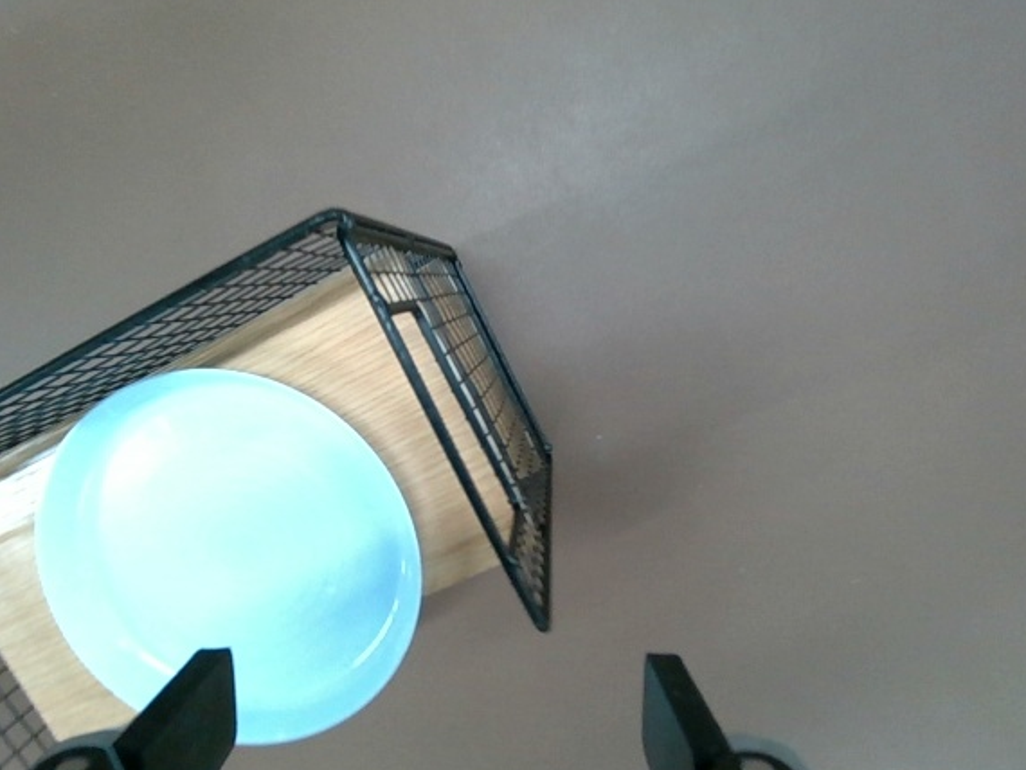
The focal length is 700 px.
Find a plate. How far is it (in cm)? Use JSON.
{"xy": [218, 513], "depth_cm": 34.0}
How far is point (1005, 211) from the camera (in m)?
0.425
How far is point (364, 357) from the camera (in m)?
0.317
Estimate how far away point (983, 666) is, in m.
0.485
